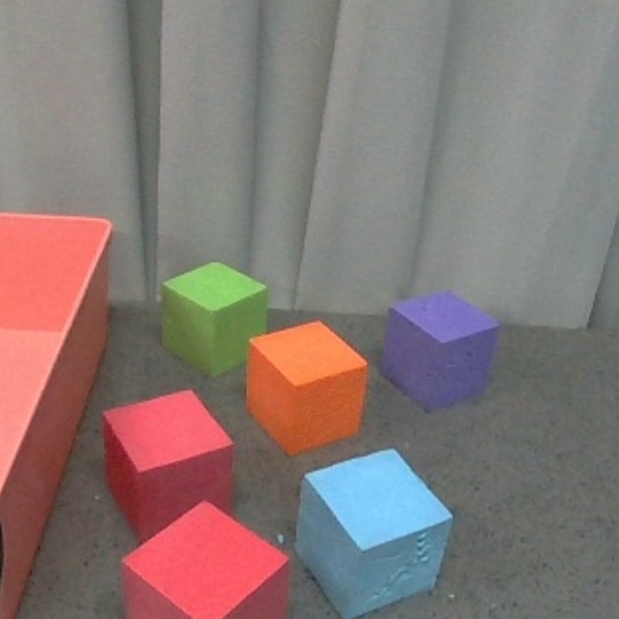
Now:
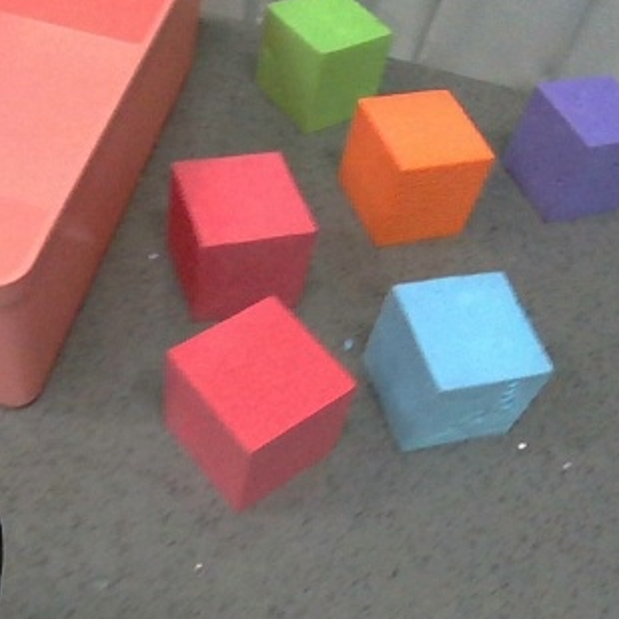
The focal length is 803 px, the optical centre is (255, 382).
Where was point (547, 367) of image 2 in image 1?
[449, 515]
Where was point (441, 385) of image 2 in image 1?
[362, 546]
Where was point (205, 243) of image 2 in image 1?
[141, 469]
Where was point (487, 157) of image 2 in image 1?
[363, 364]
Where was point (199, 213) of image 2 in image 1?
[131, 446]
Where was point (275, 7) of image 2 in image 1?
[169, 283]
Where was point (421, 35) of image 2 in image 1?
[293, 288]
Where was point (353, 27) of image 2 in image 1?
[235, 288]
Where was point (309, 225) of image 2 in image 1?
[227, 440]
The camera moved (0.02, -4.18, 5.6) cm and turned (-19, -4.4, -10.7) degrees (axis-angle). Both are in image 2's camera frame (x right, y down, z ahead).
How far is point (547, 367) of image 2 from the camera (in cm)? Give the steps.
In image 1: (449, 515)
Lens distortion: small
Without the rotation = (449, 515) rotated by (19, 4.4, 10.7) degrees = (511, 288)
Disparity in y = 288 − 367 = -79 px
Pixels from centre = 288 − 382 = -94 px
Depth = (focal length × move down − pixels from centre × move ahead) / disparity = (803 × (-4.18) − (-94) × 5.6) / (-79) = (-3356.54 − (-526.4)) / (-79) = -2830.14 / (-79) = 35.8 cm
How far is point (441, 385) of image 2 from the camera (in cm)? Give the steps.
In image 1: (362, 546)
Lens distortion: small
Without the rotation = (362, 546) rotated by (19, 4.4, 10.7) degrees = (416, 301)
Disparity in y = 301 − 385 = -84 px
Pixels from centre = 301 − 382 = -81 px
Depth = (focal length × move down − pixels from centre × move ahead) / disparity = (803 × (-4.18) − (-81) × 5.6) / (-84) = (-3356.54 − (-453.6)) / (-84) = -2902.94 / (-84) = 34.6 cm
